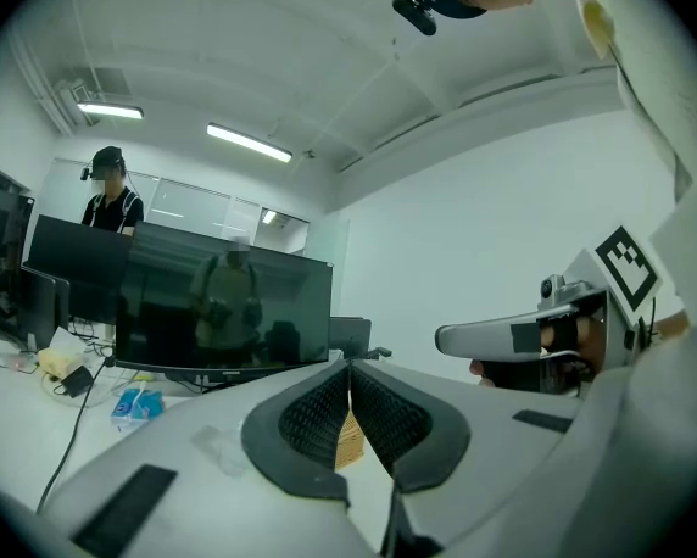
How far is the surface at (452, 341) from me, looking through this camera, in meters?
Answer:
0.129m.
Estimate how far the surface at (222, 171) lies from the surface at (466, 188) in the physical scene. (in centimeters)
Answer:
They're about 333.5cm apart.
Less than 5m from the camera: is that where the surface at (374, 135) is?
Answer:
yep
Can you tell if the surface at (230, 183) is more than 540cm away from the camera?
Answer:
nope
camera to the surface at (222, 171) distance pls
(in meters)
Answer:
Estimated at 2.300m.
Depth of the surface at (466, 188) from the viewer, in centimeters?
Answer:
The depth is 141.7cm.
